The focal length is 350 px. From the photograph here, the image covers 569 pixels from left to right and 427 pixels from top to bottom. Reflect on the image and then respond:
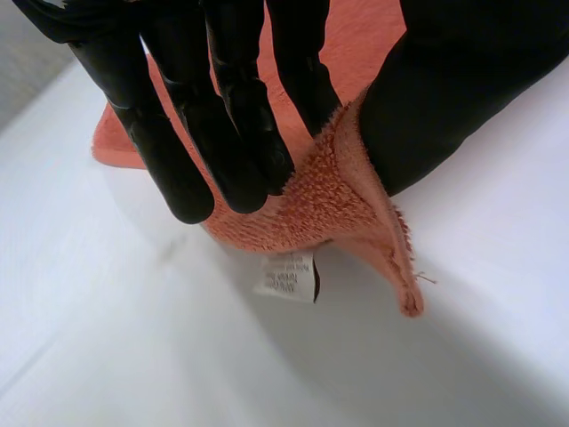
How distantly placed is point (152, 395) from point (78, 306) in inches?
4.37

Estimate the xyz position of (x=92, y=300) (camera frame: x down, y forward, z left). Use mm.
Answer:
(63, 262, 146)

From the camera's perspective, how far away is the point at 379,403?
0.156 m

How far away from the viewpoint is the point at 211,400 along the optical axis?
18.4 centimetres

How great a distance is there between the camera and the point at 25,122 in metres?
0.583

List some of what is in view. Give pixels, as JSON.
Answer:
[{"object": "small white label", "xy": [286, 277]}]

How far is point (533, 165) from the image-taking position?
0.179 metres

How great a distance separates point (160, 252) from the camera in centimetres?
25.5

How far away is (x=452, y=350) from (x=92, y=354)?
0.730 feet

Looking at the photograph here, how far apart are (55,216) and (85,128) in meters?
0.140

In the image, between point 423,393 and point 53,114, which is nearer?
point 423,393

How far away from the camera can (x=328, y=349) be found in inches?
6.81

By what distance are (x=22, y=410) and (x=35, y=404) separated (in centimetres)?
1.1

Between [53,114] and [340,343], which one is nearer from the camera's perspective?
[340,343]

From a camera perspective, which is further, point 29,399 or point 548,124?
point 29,399

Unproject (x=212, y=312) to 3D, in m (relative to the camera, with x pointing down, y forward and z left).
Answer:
(0.058, 0.209, 0.044)

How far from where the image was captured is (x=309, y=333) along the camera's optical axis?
0.180m

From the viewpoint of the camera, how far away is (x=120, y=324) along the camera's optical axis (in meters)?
0.237
